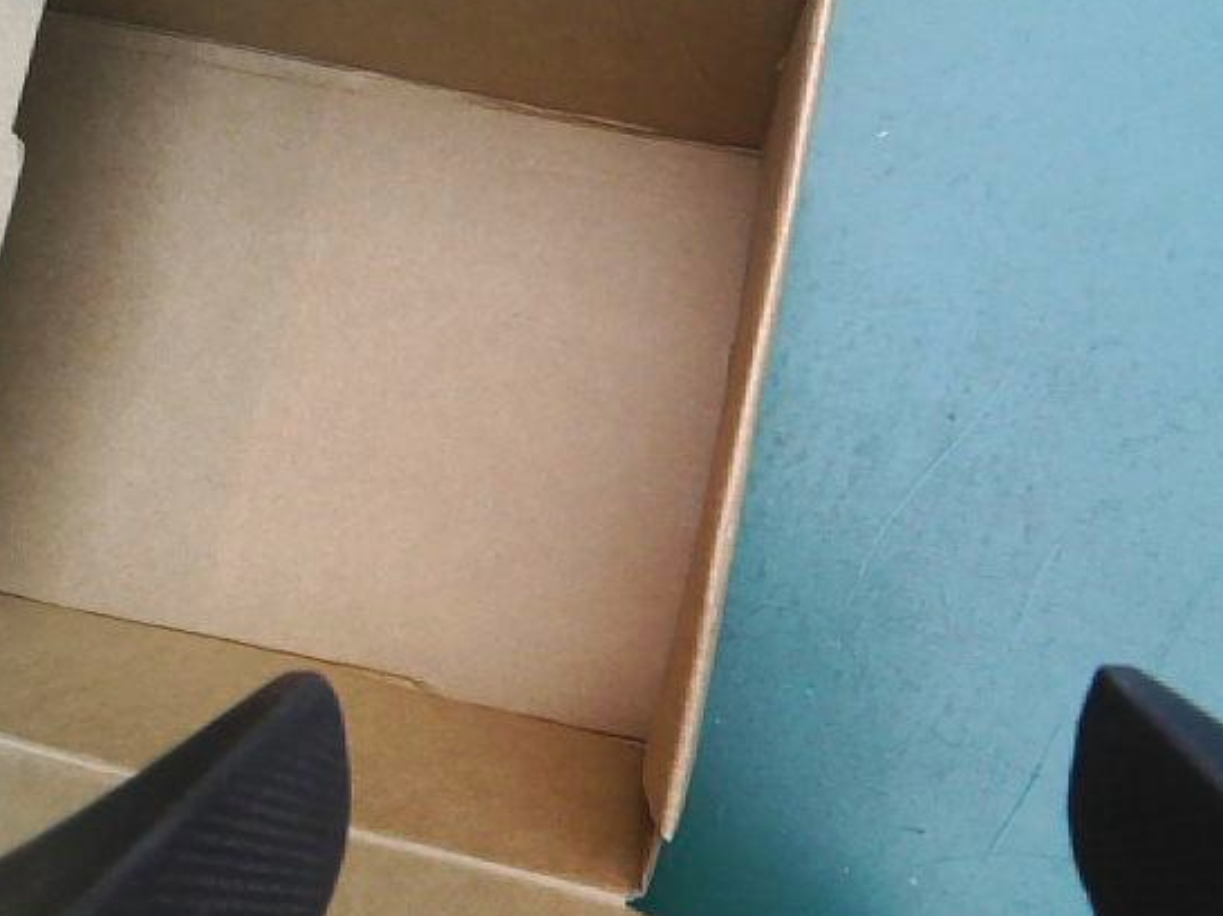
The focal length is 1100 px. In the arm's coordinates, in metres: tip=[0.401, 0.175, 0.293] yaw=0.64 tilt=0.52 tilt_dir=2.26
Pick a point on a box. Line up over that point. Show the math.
Box: pixel (375, 330)
Going straight down, the gripper lands at: (710, 673)
Error right in the image ≈ -0.104 m
Error up in the image ≈ 0.101 m
Image right, in the arm's axes = (cos(yaw), sin(yaw)) = (cos(0.64), sin(0.64)) = (0.802, 0.597)
Image up, in the arm's axes = (-sin(yaw), cos(yaw)) = (-0.597, 0.802)
Move = error right × image right + error up × image up = -0.104 × (0.802, 0.597) + 0.101 × (-0.597, 0.802) = (-0.144, 0.019) m
New position = tip + move = (0.401, 0.175) + (-0.144, 0.019) = (0.257, 0.194) m
Distance to move = √((-0.144)² + 0.019²) = 0.145 m
Lined up to begin with (within 0.02 m)? 0.145 ≥ 0.02, so no
